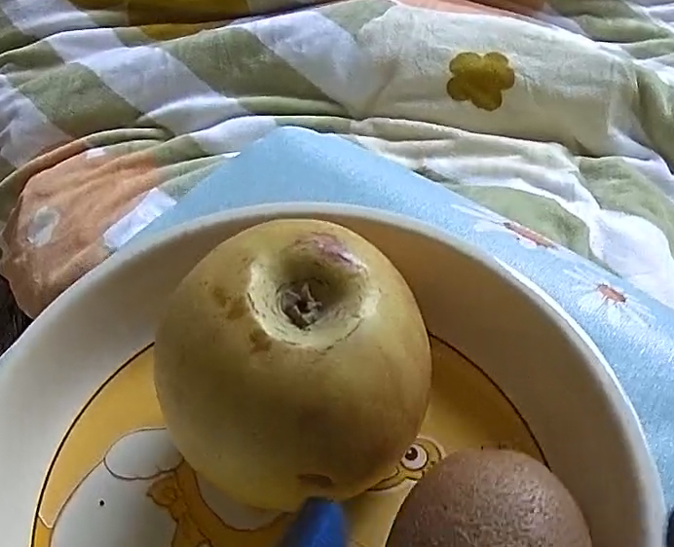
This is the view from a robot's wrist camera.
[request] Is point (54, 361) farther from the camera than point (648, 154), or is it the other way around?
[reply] Point (648, 154).
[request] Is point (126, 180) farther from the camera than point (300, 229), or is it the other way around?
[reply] Point (126, 180).
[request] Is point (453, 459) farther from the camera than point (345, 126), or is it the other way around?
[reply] Point (345, 126).
